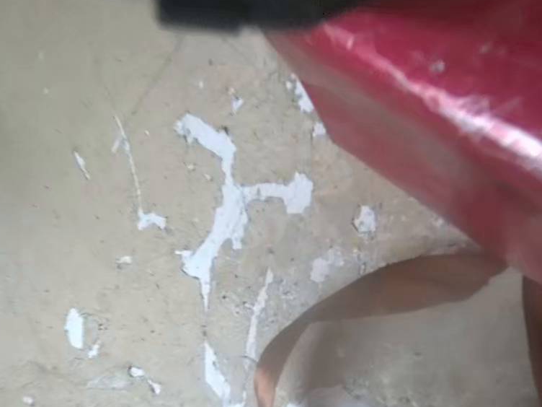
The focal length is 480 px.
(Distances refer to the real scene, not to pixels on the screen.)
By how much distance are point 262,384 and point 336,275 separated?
0.144 ft

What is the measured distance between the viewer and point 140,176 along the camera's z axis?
21.3 centimetres

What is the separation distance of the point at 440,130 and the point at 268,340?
0.105m

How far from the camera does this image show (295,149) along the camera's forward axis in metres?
0.180

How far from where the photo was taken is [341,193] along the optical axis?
6.61 inches

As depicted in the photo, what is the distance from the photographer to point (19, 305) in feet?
0.763

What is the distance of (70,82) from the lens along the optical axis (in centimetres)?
24.9

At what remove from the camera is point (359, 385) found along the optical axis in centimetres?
14.8

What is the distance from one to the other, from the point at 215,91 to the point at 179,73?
0.071ft

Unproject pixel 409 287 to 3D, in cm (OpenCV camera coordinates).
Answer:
(4.2, 2.4, 14.7)

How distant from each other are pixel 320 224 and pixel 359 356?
0.044 m

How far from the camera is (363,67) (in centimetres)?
8.8

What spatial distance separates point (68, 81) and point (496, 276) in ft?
0.695

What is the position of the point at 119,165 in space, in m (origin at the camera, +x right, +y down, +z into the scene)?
(-0.068, -0.014, 0.221)

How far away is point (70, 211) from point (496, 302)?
185 mm

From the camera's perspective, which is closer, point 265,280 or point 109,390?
point 265,280

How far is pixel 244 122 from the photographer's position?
0.636ft

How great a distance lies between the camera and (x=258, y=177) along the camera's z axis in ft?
0.606

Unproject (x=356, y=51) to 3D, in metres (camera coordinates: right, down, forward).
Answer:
(0.015, -0.024, 0.089)
